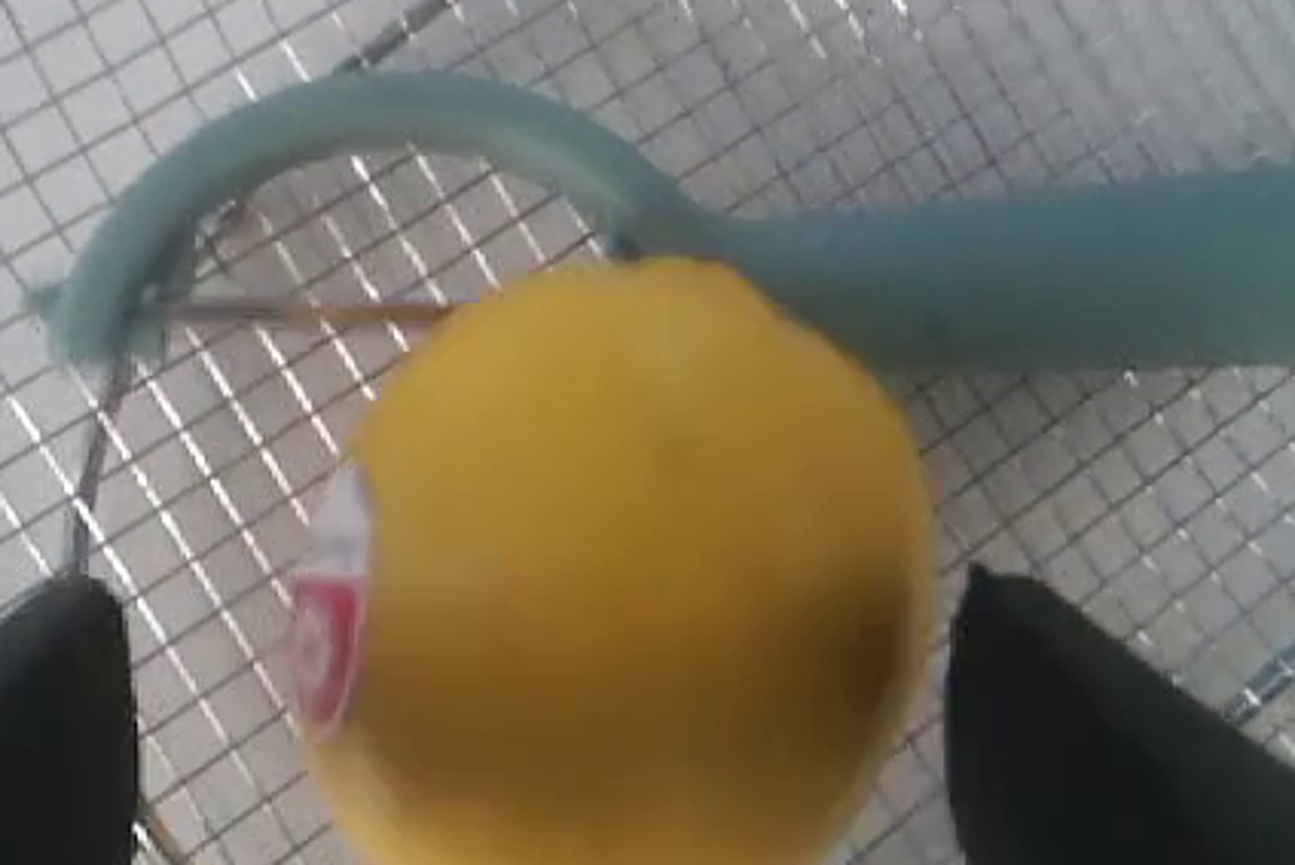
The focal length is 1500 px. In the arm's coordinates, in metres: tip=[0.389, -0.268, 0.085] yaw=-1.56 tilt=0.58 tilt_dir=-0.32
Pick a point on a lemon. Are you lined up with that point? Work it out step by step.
Lemon: at (600, 802)
Where the gripper would land: (545, 684)
Offset right in the picture ≈ 0.002 m
Offset up in the picture ≈ -0.008 m
Picture right, in the arm's axes = (cos(yaw), sin(yaw)) = (cos(-1.56), sin(-1.56)) = (0.011, -1.000)
Picture up, in the arm's axes = (-sin(yaw), cos(yaw)) = (1.000, 0.011)
Move = offset right × picture right + offset up × picture up = 0.002 × (0.011, -1.000) + (-0.008) × (1.000, 0.011) = (-0.008, -0.002) m
Goal = tip + move = (0.389, -0.268) + (-0.008, -0.002) = (0.381, -0.270) m
Distance to move = √((-0.008)² + (-0.002)²) = 0.008 m
Lined up (within 0.02 m)? 0.008 < 0.02, so yes
